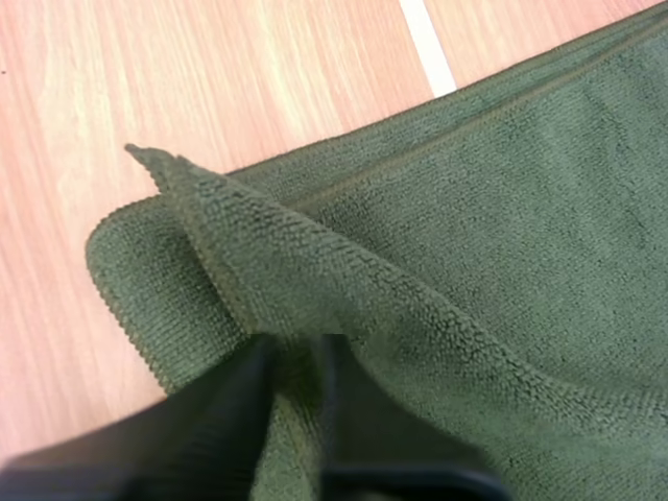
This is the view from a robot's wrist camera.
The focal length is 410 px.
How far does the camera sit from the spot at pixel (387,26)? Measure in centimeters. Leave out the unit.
18.3
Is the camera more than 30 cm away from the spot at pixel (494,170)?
no
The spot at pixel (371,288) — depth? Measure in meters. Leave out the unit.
0.138
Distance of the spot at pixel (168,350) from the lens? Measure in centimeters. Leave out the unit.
13.3
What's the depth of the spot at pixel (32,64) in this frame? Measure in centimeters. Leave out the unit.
14.9
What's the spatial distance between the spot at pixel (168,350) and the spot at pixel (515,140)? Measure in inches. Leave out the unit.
6.5
